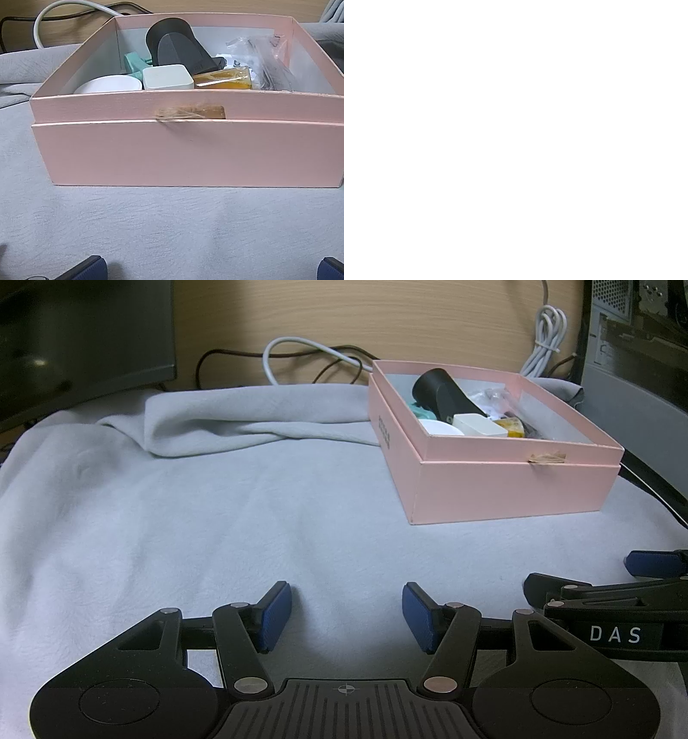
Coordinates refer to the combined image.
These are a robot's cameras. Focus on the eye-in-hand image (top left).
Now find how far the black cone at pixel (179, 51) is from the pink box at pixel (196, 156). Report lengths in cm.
~13.9 cm
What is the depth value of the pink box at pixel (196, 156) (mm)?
~191 mm
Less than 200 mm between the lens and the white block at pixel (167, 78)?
no
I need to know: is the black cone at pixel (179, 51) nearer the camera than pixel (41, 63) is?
yes
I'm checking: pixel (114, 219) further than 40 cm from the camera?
no
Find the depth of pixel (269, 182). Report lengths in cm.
~19.6 cm
